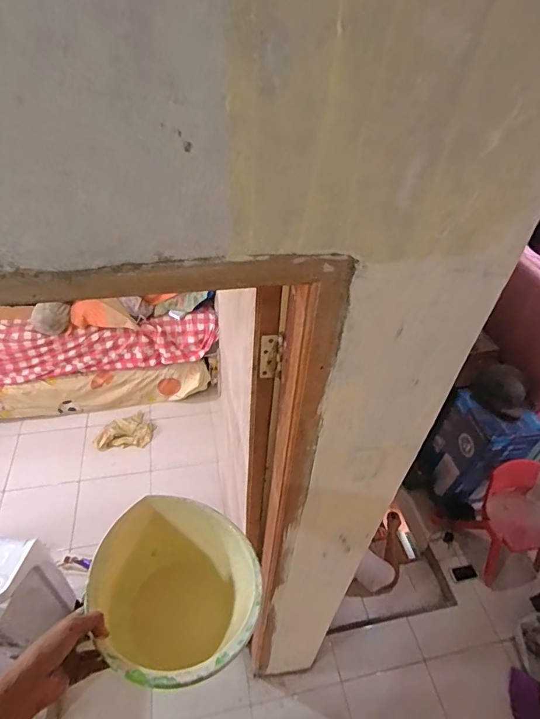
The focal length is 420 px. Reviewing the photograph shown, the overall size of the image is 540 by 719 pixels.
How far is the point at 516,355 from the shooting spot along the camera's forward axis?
2127 mm

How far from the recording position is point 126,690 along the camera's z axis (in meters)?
1.78

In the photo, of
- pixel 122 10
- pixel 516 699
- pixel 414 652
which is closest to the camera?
pixel 122 10

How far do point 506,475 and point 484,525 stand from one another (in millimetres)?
319

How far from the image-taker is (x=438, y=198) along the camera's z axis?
460 millimetres

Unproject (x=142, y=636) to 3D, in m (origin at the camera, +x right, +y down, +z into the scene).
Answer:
(-0.191, 0.417, 0.637)

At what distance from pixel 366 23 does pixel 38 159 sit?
287 mm

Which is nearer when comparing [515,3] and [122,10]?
[122,10]

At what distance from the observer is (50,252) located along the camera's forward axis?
16.16 inches

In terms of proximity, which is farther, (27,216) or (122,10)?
(27,216)

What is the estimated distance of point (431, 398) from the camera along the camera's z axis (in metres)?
0.70

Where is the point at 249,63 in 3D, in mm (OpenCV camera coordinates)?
(-17, -237, 338)

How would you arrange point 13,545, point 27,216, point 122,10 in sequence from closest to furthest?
1. point 122,10
2. point 27,216
3. point 13,545

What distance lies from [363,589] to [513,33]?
2243 millimetres

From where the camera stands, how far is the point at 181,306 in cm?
252.4

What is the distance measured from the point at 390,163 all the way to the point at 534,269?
200.7cm

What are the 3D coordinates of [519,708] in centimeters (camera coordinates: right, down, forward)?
(102.4, 143.2, 173.6)

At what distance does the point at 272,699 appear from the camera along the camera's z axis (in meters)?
1.73

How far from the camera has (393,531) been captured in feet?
7.31

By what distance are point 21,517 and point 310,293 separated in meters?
2.36

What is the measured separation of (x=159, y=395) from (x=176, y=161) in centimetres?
243.9

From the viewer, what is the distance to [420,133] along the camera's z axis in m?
0.41

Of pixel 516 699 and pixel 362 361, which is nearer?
pixel 362 361
